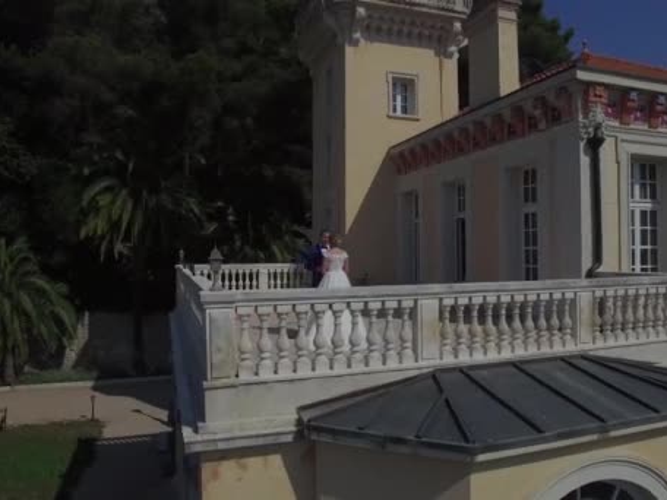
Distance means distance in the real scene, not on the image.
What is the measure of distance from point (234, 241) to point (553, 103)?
18.1 meters

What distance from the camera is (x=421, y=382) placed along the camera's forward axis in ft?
16.1

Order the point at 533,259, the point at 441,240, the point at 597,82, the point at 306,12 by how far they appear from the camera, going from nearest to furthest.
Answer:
1. the point at 597,82
2. the point at 533,259
3. the point at 441,240
4. the point at 306,12

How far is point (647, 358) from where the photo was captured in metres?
6.23

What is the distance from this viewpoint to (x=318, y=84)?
1729 cm

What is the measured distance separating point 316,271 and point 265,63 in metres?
17.0

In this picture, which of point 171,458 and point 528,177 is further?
point 171,458

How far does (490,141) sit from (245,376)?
311 inches

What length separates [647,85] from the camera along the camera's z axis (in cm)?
848

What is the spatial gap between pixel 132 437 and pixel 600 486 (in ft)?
44.4

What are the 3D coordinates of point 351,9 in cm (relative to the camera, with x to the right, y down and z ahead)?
(48, -619, 1441)

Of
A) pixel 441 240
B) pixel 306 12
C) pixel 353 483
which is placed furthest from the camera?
pixel 306 12

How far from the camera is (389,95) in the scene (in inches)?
593

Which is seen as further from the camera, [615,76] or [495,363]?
[615,76]

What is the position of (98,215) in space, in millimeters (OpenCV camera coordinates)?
(-8508, -1251, 20981)

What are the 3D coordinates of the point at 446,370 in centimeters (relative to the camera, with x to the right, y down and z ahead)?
(104, 111, 508)

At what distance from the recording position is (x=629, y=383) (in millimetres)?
5169

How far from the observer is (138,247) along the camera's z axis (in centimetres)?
2212

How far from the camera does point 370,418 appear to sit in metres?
4.47

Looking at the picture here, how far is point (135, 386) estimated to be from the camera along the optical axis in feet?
72.8

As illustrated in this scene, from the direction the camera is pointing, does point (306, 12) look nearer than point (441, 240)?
No

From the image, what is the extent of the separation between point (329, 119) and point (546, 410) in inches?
510

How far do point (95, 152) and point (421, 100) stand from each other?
13793 millimetres
